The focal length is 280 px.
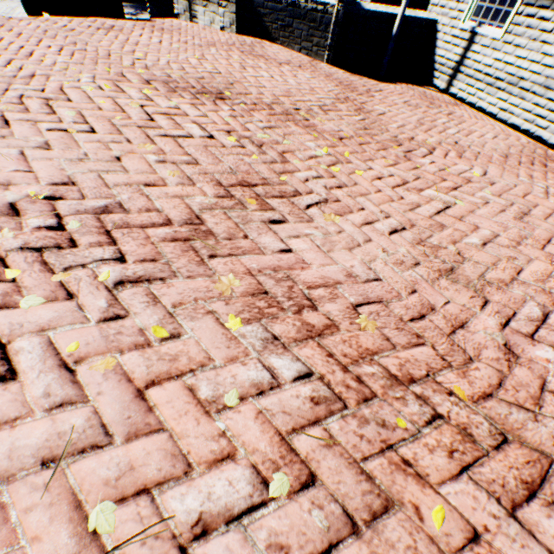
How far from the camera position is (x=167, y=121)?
282cm

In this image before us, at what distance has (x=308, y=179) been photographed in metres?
2.59

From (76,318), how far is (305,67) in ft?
19.0

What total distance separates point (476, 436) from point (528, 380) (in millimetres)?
566

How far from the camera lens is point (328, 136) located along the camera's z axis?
11.0 ft

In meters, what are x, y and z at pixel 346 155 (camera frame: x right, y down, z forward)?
(0.77, -1.35, 3.08)

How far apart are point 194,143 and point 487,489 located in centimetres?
312

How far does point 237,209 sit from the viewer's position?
2121 millimetres

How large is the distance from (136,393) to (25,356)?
52cm

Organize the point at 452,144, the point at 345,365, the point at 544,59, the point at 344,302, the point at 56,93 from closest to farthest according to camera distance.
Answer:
the point at 345,365
the point at 344,302
the point at 56,93
the point at 452,144
the point at 544,59

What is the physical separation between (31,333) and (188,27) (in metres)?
7.41

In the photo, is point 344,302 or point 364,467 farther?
point 344,302

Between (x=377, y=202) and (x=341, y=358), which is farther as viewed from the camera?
(x=377, y=202)

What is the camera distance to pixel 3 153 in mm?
2064

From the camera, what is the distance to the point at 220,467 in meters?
1.08

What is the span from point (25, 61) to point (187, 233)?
3.66m

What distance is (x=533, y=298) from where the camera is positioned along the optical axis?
2041 millimetres

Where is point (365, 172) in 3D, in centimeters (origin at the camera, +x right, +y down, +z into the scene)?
(93, -110, 291)

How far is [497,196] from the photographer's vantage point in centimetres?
305

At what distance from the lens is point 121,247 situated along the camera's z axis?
5.56 feet

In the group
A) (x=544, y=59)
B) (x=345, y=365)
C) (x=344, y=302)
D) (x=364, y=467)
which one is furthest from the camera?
(x=544, y=59)

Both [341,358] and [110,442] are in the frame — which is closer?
[110,442]

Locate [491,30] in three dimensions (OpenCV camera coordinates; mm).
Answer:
(3825, -4397, 4945)
